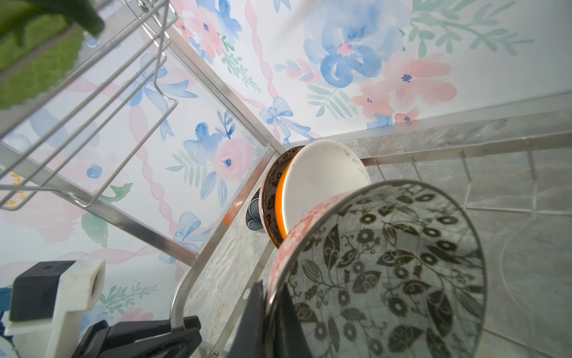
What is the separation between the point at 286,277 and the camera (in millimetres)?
77

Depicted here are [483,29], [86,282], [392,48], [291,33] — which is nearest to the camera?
[86,282]

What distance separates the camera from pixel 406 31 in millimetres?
252

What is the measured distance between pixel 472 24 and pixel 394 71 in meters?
0.087

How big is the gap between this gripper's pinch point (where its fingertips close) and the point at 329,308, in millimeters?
53

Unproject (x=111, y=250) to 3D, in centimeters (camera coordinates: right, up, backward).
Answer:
(-39.8, -16.8, -50.3)

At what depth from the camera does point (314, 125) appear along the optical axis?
0.501 meters

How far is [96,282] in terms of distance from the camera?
176 millimetres

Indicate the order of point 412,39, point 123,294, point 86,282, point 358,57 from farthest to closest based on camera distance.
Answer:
1. point 123,294
2. point 358,57
3. point 412,39
4. point 86,282

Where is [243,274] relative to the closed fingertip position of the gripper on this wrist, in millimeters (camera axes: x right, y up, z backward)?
(-50, -123, -294)

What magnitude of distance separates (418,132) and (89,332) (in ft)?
1.498

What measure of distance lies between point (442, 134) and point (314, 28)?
0.237 meters

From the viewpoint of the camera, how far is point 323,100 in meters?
0.419

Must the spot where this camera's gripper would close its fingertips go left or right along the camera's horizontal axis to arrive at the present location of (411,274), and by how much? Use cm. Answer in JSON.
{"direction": "right", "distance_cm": 9.3}

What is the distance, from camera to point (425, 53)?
0.258 m

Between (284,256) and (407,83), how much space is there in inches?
13.17

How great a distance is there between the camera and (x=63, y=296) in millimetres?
150

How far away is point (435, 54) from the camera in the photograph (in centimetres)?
25.3

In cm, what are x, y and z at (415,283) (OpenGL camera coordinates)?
(9.4, -6.4, -12.9)

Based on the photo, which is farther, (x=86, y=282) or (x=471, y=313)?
(x=86, y=282)

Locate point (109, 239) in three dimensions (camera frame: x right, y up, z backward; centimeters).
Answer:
(-40.0, -14.1, -50.0)

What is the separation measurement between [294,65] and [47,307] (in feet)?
1.454

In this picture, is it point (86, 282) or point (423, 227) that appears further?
point (86, 282)

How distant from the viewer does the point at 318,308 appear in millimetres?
120

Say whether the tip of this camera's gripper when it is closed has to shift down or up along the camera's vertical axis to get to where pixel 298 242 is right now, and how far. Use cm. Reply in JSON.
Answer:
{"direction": "up", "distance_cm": 2.6}

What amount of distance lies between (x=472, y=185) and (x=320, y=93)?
28.6 cm

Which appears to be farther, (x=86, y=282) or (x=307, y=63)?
(x=307, y=63)
